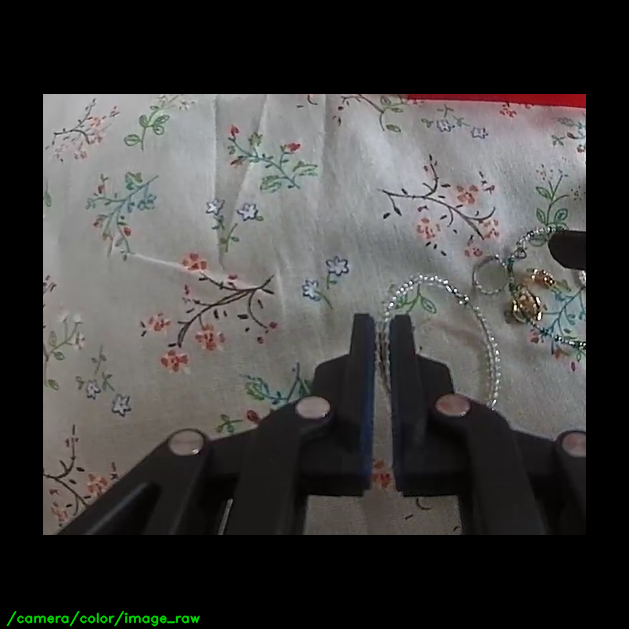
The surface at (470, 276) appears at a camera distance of 16.5 cm.
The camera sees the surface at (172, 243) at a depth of 17.7 cm.
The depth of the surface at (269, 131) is 19.0 cm.
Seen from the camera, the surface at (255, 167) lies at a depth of 18.4 cm.
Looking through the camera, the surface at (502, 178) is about 17.2 cm away.
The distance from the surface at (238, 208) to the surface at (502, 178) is 12.7 cm.
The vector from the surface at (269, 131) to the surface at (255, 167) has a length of 2.3 cm.
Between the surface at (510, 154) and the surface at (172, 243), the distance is 17.0 cm.
